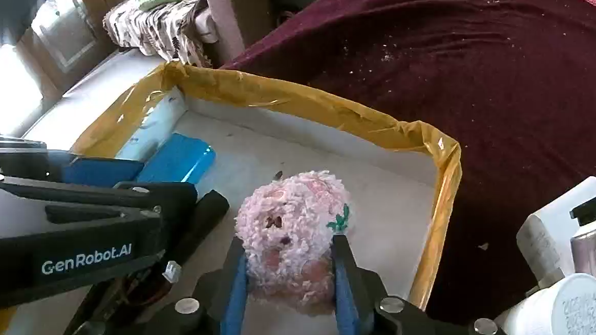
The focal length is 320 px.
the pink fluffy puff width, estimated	3.6 centimeters
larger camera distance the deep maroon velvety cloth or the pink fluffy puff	the deep maroon velvety cloth
